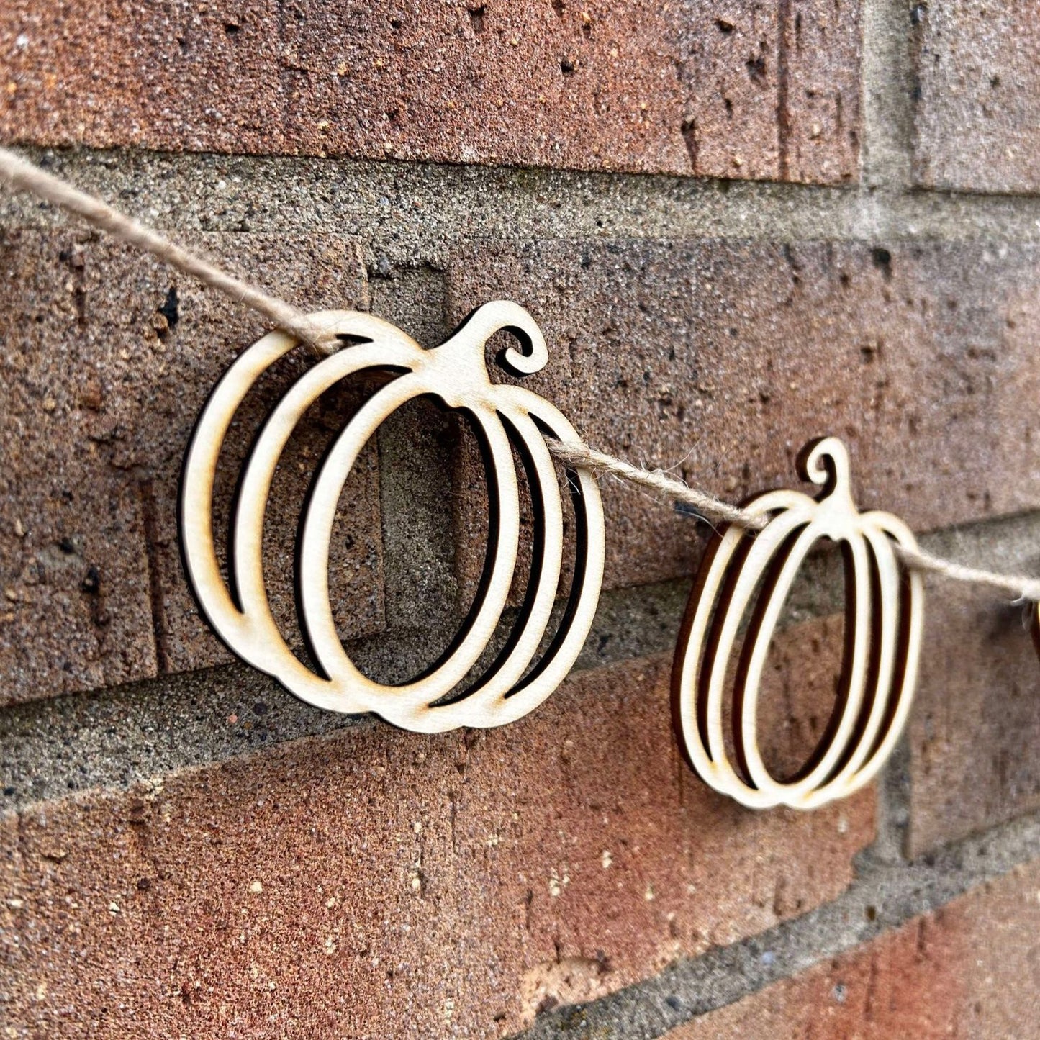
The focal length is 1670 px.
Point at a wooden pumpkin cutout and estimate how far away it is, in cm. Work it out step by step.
Location: (498, 439)
Edge pixels: (233, 364), (563, 676)
Apparent span = √((563 - 233)² + (676 - 364)²) = 454 px
Real span ≈ 7.3 cm
Depth = focal length × real span / apparent span = 1670 × 7.3 / 454 = 26.9 cm
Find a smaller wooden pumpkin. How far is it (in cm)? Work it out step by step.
Location: (773, 581)
Edge pixels: (761, 808), (841, 443)
Apparent span = √((841 - 761)² + (808 - 443)²) = 374 px
Real span ≈ 7.3 cm
Depth = focal length × real span / apparent span = 1670 × 7.3 / 374 = 32.6 cm
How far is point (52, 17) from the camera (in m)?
0.253
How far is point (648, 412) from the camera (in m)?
0.316
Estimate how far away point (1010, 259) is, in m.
0.382
